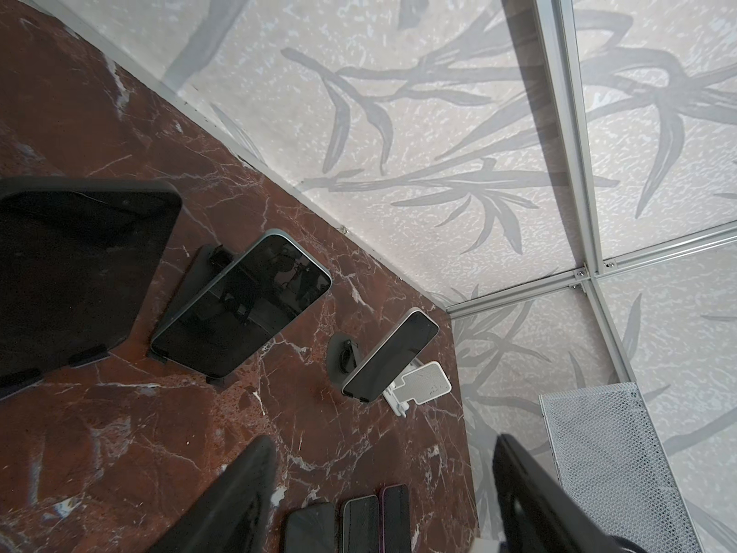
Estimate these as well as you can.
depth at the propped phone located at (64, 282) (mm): 167
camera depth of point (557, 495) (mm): 66
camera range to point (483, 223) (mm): 624
